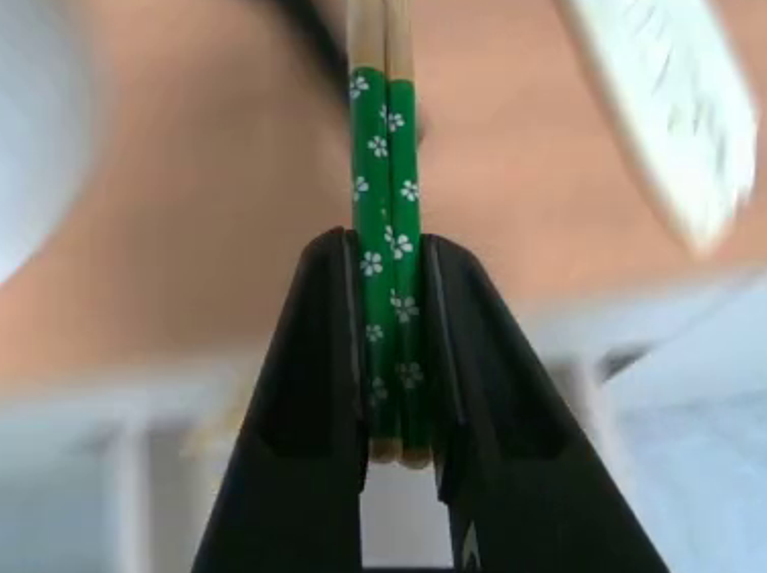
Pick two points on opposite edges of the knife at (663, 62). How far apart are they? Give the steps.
Actual size ≈ 4.9 cm
Opposite edges: (602, 90), (724, 35)
Size in the image = sqrt((724 - 602)^2 + (90 - 35)^2) = 134 px
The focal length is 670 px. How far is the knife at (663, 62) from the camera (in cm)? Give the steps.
Depth = focal length * actual size / size in the image = 670 * 4.9 / 134 = 24.5 cm
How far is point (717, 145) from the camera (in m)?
0.220
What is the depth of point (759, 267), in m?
0.212
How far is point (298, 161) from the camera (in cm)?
25.2
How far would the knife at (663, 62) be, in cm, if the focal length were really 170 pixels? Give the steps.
Depth = focal length * actual size / size in the image = 170 * 4.9 / 134 = 6.2 cm
